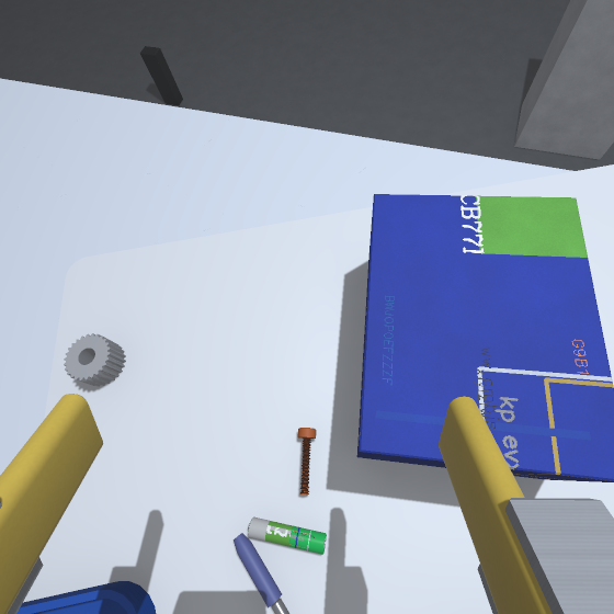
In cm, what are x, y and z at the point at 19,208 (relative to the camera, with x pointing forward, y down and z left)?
(35.0, -9.1, 26.7)

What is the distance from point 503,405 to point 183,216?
0.911 feet

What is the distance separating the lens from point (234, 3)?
202.2cm

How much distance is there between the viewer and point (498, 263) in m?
0.193

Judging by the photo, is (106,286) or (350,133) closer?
(106,286)

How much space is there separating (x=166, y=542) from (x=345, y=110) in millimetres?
1719

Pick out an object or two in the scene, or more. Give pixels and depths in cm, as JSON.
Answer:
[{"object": "bolt", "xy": [306, 441], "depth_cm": 23.3}, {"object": "battery", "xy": [287, 535], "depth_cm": 21.2}, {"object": "plug", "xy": [260, 575], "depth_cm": 20.7}, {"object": "gear", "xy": [102, 364], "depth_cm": 25.6}, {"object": "box", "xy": [486, 333], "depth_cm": 17.9}]

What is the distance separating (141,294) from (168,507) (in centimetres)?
15.5

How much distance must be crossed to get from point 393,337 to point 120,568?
211 millimetres

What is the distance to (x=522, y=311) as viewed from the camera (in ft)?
0.596

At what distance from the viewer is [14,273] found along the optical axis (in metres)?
0.321

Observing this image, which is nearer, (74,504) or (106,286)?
(74,504)

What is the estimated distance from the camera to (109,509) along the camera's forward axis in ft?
0.781

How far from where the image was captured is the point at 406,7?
1.850 metres

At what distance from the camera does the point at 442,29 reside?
1756 millimetres

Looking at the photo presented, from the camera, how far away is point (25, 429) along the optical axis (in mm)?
265

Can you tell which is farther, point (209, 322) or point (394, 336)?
point (209, 322)

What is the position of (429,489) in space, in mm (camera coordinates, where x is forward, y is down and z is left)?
(223, 108, -72)
